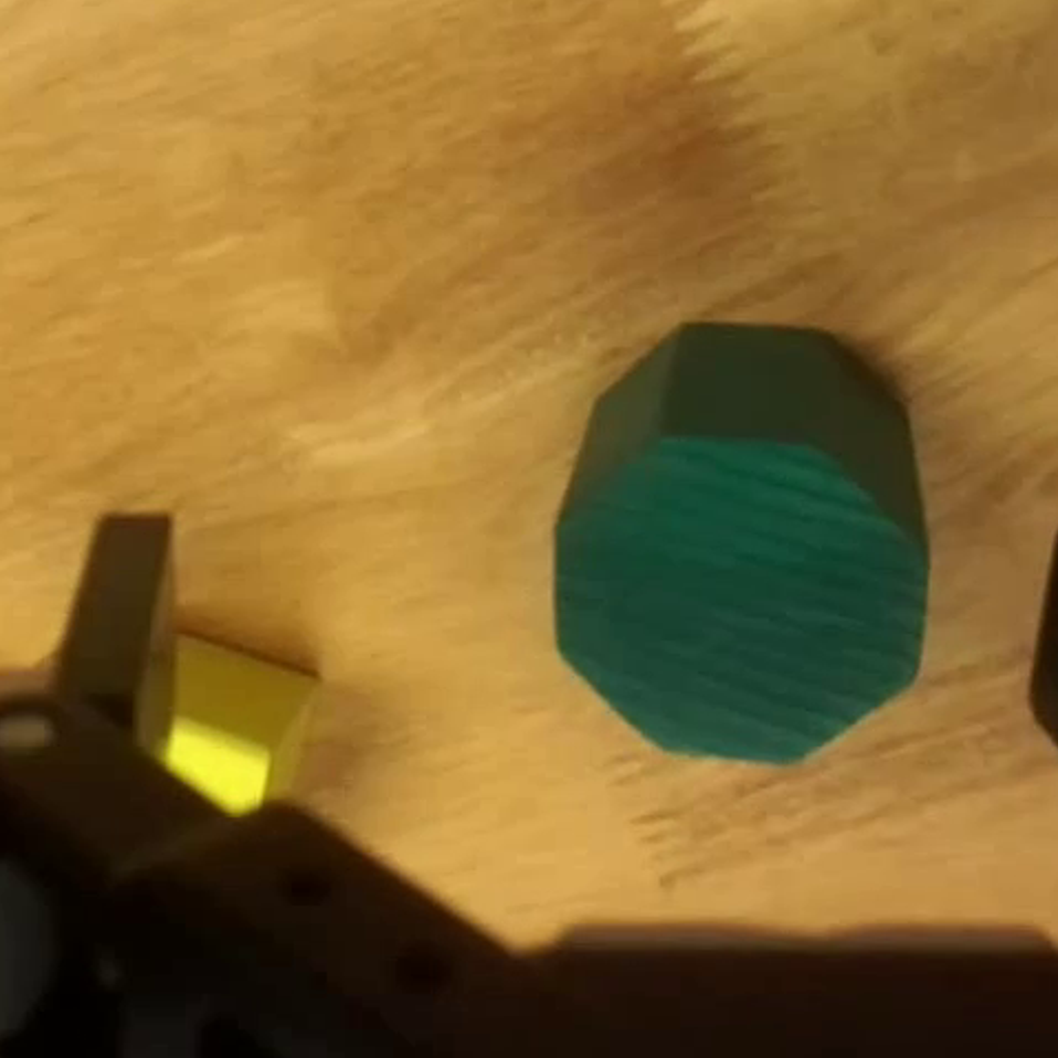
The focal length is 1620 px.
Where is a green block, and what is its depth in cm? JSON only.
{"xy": [741, 597], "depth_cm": 16.6}
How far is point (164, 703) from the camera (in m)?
0.143
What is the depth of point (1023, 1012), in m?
0.090
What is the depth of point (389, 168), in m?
0.202
